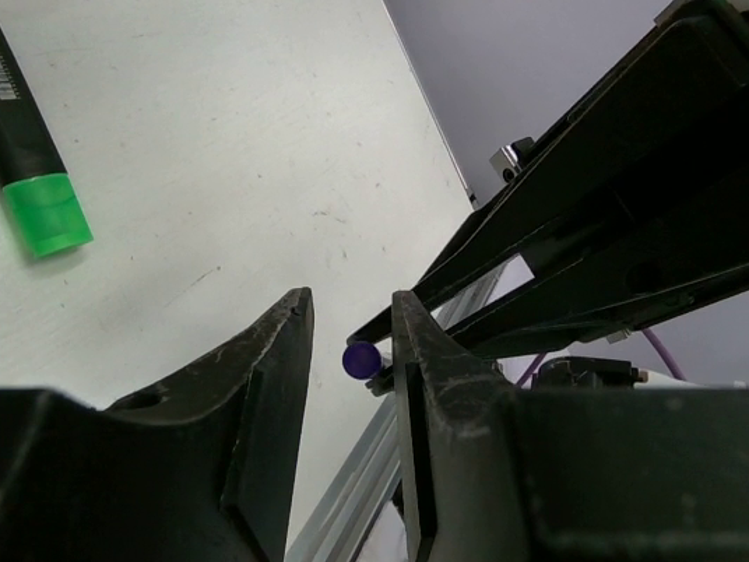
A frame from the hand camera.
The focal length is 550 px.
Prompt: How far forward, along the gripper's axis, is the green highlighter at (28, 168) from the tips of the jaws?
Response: 8.5cm

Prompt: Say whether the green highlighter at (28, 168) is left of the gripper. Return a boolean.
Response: true

